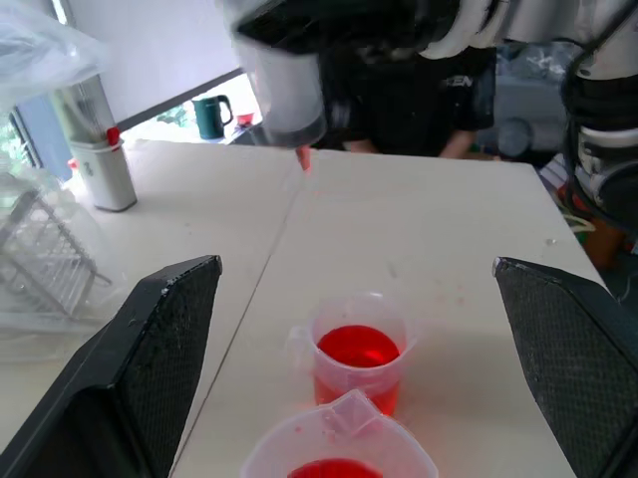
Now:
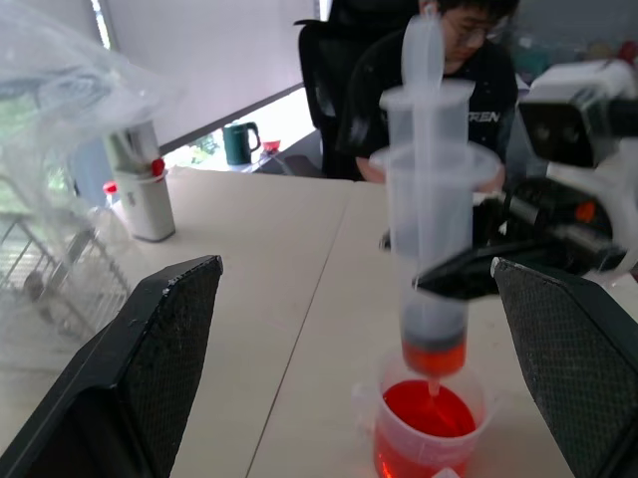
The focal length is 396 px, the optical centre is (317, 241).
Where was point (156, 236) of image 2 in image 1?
[116, 206]
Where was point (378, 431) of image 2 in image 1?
[314, 372]
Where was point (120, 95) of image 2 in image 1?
[51, 55]
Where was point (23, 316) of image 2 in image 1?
out of view
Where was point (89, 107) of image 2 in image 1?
[20, 67]
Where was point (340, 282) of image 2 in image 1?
[297, 243]
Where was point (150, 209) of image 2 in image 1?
[108, 179]
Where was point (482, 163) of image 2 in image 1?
moved
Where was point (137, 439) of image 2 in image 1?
on the gripper
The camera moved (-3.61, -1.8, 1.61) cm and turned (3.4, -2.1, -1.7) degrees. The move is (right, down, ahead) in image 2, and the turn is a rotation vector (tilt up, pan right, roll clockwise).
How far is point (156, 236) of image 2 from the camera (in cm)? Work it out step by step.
Match in image 1: (116, 206)
Lens distortion: small
With the camera's turn undone = (116, 206) rotated by (-3.4, 2.1, 1.7) degrees = (135, 224)
Shift in x = 135 − 156 = -21 px
Pixels from centre = 135 − 317 = -182 px
Depth = (focal length × move right − pixels from centre × move ahead) / shift = (396 × (-3.61) − (-182) × 1.61) / (-21) = (-1429.56 − (-293.02)) / (-21) = -1136.54 / (-21) = 54.1 cm
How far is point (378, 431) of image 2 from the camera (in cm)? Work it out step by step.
Match in image 1: (314, 372)
Lens distortion: small
With the camera's turn undone = (314, 372) rotated by (-3.4, 2.1, 1.7) degrees = (324, 399)
Shift in x = 324 − 378 = -54 px
Pixels from centre = 324 − 317 = 7 px
Depth = (focal length × move right − pixels from centre × move ahead) / shift = (396 × (-3.61) − 7 × 1.61) / (-54) = (-1429.56 − 11.27) / (-54) = -1440.83 / (-54) = 26.7 cm
